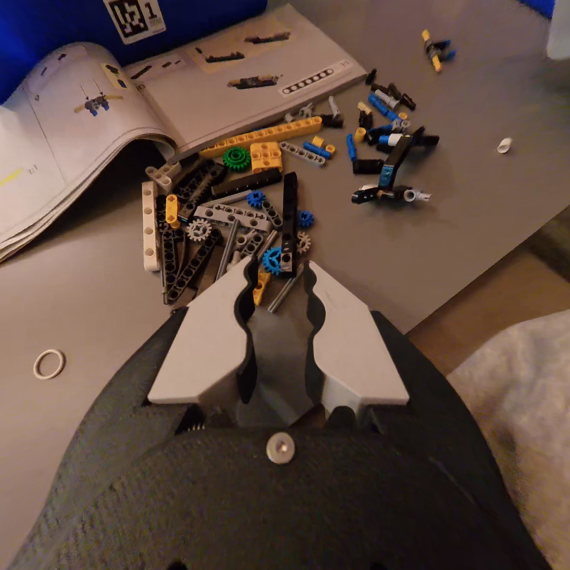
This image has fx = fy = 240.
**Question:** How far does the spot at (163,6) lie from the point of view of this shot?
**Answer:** 20.3 cm

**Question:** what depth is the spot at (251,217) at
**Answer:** 16.5 cm

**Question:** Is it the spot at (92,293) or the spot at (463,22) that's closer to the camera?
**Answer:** the spot at (92,293)

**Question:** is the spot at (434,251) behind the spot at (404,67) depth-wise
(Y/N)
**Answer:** N

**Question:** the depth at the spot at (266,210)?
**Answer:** 16.8 cm

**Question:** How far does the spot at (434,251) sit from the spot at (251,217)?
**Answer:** 13.0 cm

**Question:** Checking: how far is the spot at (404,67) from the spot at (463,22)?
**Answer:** 10.2 cm

